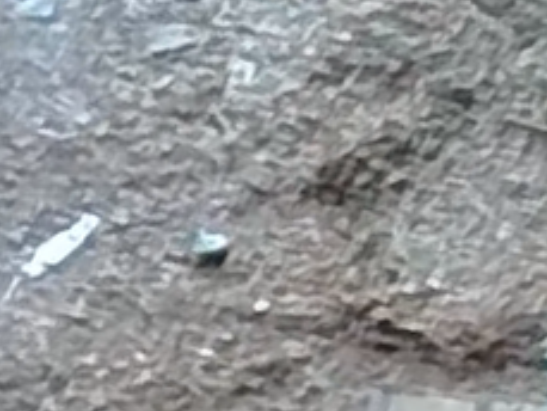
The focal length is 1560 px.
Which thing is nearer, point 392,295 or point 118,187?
point 392,295

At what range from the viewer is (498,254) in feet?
4.34

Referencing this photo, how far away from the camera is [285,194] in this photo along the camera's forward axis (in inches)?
54.57

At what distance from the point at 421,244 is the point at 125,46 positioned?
38.4 centimetres

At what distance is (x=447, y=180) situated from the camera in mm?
1393

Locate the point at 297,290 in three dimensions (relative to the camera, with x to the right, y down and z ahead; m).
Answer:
(0.020, 0.071, 1.310)

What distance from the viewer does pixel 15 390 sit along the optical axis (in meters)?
1.28

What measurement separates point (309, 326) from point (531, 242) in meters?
0.21

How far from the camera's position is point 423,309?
1286 mm

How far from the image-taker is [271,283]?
4.359ft

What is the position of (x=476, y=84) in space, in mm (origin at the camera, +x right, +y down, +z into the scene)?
(188, -112, 1440)

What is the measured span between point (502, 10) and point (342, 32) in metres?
0.15

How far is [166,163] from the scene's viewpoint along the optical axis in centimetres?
142.9

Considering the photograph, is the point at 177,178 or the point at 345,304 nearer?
the point at 345,304

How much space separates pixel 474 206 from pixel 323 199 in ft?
0.43

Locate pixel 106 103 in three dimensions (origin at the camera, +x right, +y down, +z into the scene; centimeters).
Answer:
(-15.9, -9.7, 148.3)

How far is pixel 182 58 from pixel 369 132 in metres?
0.23

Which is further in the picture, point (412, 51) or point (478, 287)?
point (412, 51)

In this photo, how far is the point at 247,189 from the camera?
4.585ft

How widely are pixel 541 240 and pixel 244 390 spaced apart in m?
0.28

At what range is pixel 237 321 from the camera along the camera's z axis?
1.30 m
